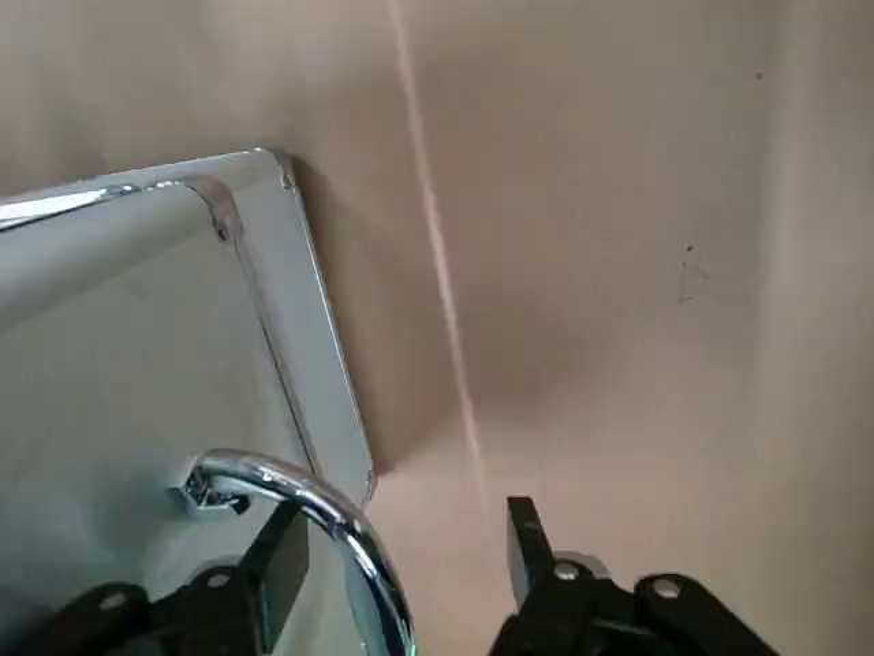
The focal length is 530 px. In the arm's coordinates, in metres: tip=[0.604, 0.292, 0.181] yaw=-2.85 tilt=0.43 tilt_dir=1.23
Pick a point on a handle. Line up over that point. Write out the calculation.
Handle: pixel (307, 506)
Spot straight below the gripper: (503, 295)
Offset right in the image: about -0.023 m
Offset up in the image: about 0.013 m (measured in the arm's xy plane; from this camera angle, the point appears below the landing spot)
Image right, in the arm's axes = (cos(yaw), sin(yaw)) = (cos(-2.85), sin(-2.85)) = (-0.958, -0.287)
Image up, in the arm's axes = (-sin(yaw), cos(yaw)) = (0.287, -0.958)
Move = offset right * image right + offset up * image up = -0.023 * (-0.958, -0.287) + 0.013 * (0.287, -0.958) = (0.026, -0.006) m
New position = tip + move = (0.604, 0.292) + (0.026, -0.006) = (0.630, 0.286) m
Distance to move = sqrt(0.026^2 + (-0.006)^2) = 0.027 m
Lined up before moving (within 0.02 m)? 0.027 >= 0.02, so no
